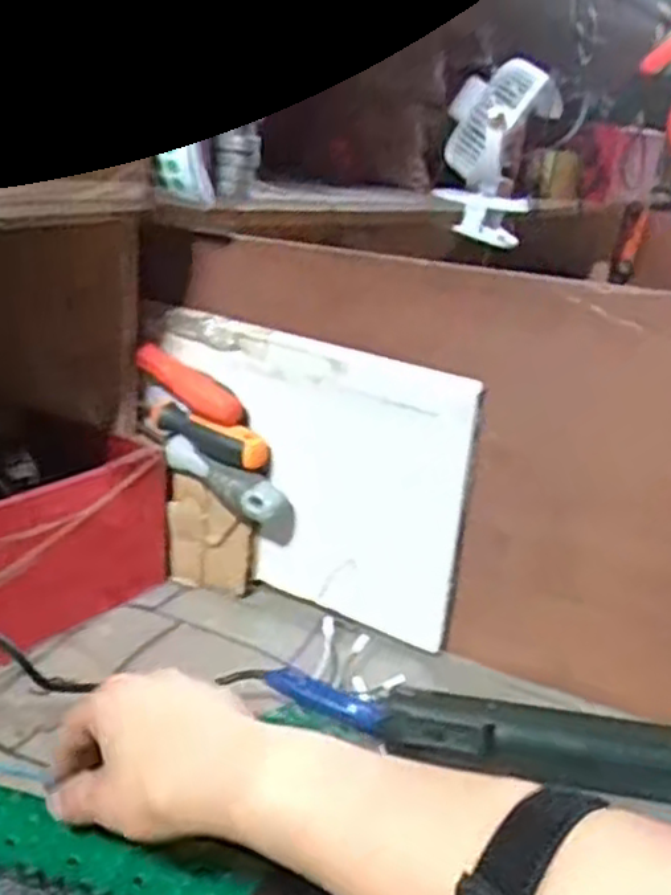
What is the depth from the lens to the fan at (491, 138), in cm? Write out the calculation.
Edges: (525, 58), (465, 238)
Real size across the view ≈ 21.2 cm
Apparent size = sqrt((525 - 465)^2 + (238 - 58)^2) = 190 px
Focal length ≈ 900 px
Depth = focal length * real size / apparent size = 900 * 21.2 / 190 = 100.4 cm
